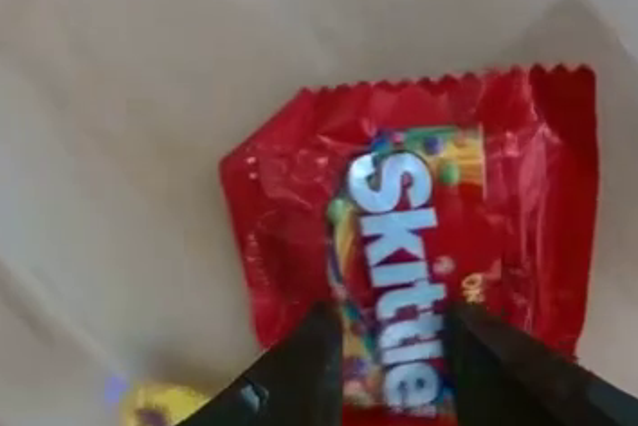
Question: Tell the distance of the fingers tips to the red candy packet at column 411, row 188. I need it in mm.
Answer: 27 mm.

